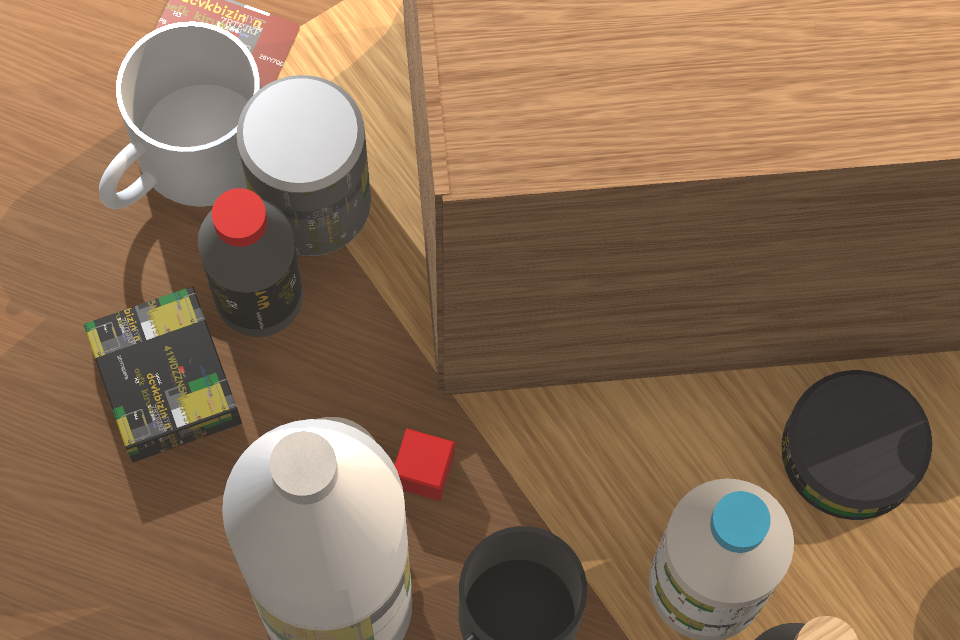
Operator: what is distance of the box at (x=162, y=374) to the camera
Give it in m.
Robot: Around 1.26 metres
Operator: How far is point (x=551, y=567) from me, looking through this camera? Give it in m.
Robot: Around 1.24 metres
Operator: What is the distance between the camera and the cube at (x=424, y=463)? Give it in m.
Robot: Around 1.24 metres
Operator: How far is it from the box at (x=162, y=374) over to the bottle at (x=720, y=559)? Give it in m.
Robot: Around 0.36 metres
